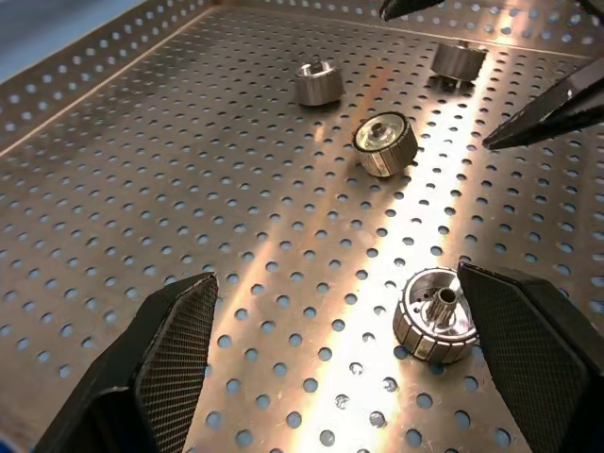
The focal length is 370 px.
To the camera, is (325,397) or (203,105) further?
(203,105)

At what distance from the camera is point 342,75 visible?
295 millimetres

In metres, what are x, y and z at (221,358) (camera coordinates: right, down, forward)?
(-0.035, 0.058, 0.165)

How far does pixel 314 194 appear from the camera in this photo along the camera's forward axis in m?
0.22

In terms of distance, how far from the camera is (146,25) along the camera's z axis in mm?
338

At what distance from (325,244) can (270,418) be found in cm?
8.8

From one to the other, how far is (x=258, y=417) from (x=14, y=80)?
11.46 inches

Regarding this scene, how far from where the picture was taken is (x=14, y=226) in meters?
0.22

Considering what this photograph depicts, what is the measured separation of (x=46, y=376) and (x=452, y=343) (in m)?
0.17

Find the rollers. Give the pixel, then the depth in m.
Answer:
(436, 327), 0.149 m

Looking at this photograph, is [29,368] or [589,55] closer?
[29,368]

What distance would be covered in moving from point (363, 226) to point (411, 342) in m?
0.07

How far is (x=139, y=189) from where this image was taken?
0.23 m

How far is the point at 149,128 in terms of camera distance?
264 millimetres

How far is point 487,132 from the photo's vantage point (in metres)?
0.25

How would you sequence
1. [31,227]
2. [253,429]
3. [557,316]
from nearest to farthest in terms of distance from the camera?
[557,316]
[253,429]
[31,227]

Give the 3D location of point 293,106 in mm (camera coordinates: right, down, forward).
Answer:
(-6, -92, 274)

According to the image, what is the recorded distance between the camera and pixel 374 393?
0.15m
